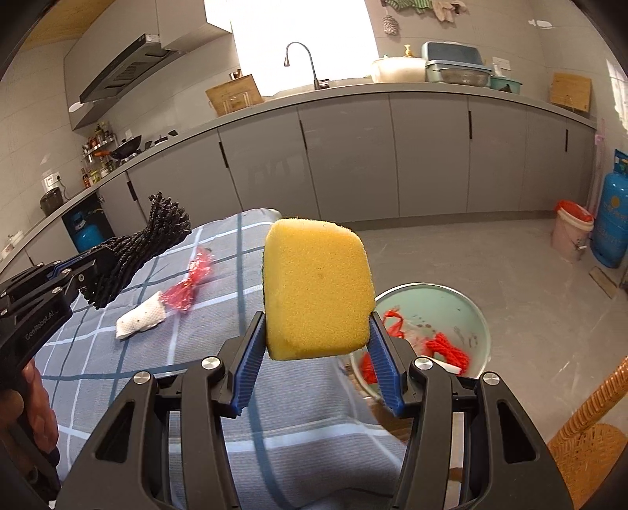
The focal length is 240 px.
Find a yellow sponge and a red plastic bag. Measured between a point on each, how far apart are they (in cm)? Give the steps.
Yellow sponge: pixel (319, 294), depth ≈ 10.7 cm
Red plastic bag: pixel (179, 296), depth ≈ 30.6 cm
Gap in the image plane ≈ 19.9 cm
Depth gap = 30.6 − 10.7 = 19.9 cm
Total distance = √(gap in the image plane² + depth gap²) = √(19.9² + 19.9²) = 28.1 cm
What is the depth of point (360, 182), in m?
1.15
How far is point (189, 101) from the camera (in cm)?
140.0
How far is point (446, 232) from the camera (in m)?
1.17
